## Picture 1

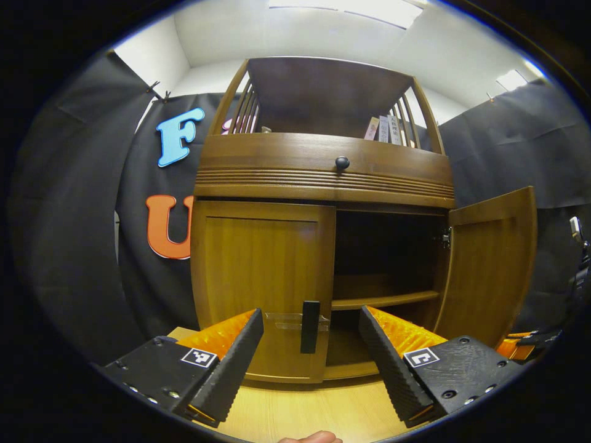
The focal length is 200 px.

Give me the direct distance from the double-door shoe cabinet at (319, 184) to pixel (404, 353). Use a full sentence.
The real-world distance between the double-door shoe cabinet at (319, 184) and pixel (404, 353) is approximately 31.6 cm.
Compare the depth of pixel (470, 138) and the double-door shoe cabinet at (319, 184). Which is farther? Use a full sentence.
Of the pair pixel (470, 138) and the double-door shoe cabinet at (319, 184), the one farther out is pixel (470, 138).
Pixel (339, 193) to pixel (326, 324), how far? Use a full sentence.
Pixel (339, 193) and pixel (326, 324) sit about 29.4 cm from each other.
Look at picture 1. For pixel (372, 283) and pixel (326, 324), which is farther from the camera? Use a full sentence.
Of pixel (372, 283) and pixel (326, 324), the one sitting further away is pixel (372, 283).
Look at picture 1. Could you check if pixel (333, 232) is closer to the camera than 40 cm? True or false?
true
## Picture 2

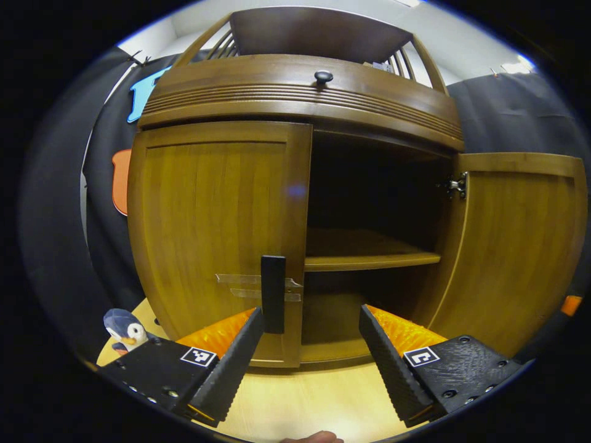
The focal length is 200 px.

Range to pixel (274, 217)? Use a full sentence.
The camera's distance to pixel (274, 217) comes out to 25.5 cm.
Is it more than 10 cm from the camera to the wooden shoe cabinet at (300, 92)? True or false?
true
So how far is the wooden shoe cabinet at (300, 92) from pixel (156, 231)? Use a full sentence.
The segment joining the wooden shoe cabinet at (300, 92) and pixel (156, 231) has a length of 29.9 cm.
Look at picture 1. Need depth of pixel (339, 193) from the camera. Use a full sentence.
From where the picture was taken, pixel (339, 193) is about 34.1 cm away.
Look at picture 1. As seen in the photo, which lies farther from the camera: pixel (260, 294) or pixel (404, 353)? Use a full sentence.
Of pixel (260, 294) and pixel (404, 353), the camera is farther from pixel (260, 294).
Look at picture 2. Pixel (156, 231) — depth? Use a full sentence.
The distance from the camera to pixel (156, 231) is 23.8 cm.
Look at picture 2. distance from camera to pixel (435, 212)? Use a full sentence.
Pixel (435, 212) lies at roughly 31.2 cm from the camera.
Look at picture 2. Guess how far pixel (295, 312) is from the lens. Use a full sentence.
Pixel (295, 312) lies at roughly 29.3 cm from the camera.
